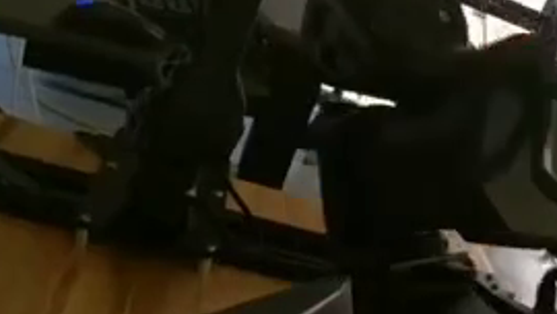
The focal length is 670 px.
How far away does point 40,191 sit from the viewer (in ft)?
2.078

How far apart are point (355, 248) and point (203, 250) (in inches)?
14.21

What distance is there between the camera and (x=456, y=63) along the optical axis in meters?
0.254

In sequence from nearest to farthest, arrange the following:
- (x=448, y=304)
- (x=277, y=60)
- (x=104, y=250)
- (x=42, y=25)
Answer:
(x=448, y=304), (x=104, y=250), (x=42, y=25), (x=277, y=60)

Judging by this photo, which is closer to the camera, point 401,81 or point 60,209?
point 401,81

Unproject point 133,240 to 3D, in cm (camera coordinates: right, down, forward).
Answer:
(-12.6, 7.6, 63.5)

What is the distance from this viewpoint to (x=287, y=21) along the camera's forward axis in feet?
3.151

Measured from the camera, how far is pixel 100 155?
743mm

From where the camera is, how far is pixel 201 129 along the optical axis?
591mm

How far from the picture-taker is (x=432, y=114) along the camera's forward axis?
246 mm

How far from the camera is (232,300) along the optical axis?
0.605 metres

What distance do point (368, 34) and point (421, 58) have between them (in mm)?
25

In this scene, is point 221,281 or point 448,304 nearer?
point 448,304

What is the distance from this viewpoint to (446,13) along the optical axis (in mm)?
312

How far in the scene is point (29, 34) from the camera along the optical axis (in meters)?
0.863

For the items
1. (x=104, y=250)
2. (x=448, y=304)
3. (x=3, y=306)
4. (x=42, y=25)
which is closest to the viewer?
(x=448, y=304)

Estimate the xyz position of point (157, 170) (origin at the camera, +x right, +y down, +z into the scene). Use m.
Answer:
(-0.101, 0.013, 0.620)

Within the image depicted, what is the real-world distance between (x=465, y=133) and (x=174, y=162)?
421 millimetres

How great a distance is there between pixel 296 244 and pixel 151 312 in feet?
0.594

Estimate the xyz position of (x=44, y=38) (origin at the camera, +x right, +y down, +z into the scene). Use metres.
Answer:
(-0.267, -0.138, 0.864)

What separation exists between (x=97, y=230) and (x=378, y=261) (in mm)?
397

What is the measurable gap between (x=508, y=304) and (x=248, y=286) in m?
0.397

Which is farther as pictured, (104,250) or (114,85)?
(114,85)
